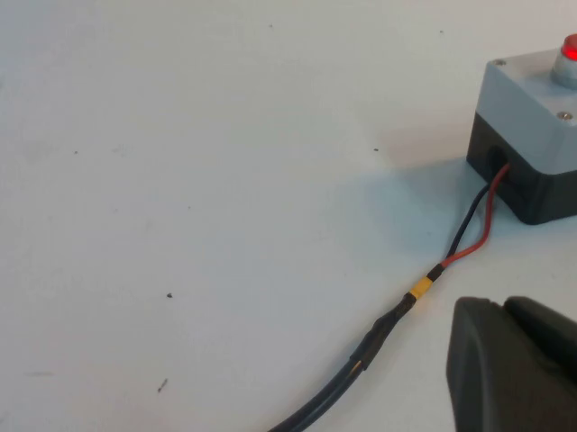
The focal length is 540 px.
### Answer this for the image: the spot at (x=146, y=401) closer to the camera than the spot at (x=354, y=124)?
yes

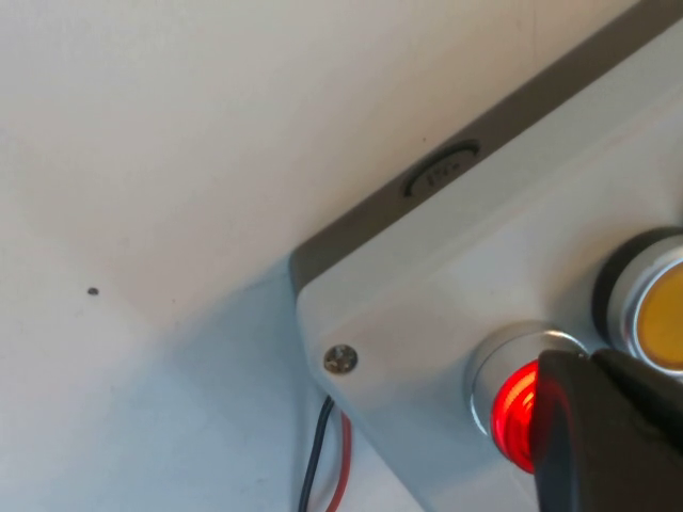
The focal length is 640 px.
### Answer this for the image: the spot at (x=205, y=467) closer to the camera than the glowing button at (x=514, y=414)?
no

